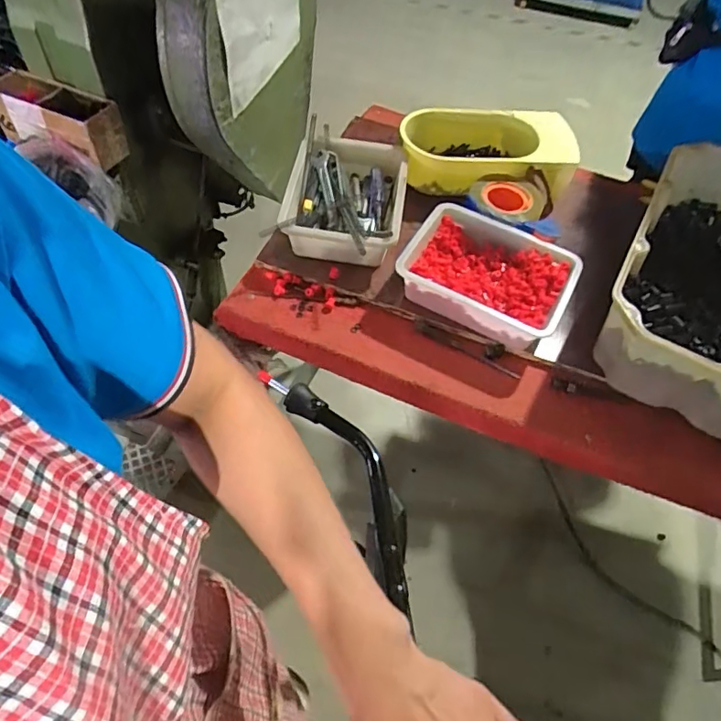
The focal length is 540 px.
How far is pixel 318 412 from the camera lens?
48.2 centimetres

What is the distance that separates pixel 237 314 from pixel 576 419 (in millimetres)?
510

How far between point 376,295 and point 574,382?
311 mm

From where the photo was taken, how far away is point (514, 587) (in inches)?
54.51

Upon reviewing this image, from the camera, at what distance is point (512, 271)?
0.801 meters

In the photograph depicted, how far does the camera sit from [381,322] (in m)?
0.796

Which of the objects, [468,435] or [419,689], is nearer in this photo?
[419,689]

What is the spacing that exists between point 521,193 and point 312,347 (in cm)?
41.9

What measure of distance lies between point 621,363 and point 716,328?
0.114 meters

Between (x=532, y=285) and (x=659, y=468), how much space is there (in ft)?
0.981

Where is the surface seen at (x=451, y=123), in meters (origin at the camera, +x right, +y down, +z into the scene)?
(0.164, -0.427, 0.968)

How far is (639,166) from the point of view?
3.705ft

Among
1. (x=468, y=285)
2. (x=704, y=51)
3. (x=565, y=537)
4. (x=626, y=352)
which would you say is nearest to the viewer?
(x=626, y=352)

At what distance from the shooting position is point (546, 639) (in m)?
1.333

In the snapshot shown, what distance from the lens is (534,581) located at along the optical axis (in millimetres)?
1391

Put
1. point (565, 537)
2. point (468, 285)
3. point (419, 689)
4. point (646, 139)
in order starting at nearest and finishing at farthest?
point (419, 689), point (468, 285), point (646, 139), point (565, 537)

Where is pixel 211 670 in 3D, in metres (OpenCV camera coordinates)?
(-0.106, 0.222, 0.384)

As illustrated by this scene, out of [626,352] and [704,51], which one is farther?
[704,51]

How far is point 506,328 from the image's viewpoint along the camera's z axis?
0.740 metres

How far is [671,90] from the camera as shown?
3.281 feet

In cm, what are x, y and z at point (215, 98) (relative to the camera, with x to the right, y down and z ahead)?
(-23.2, -42.0, 85.8)

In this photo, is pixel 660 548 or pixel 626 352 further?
pixel 660 548

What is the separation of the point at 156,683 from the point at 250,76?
0.960 meters
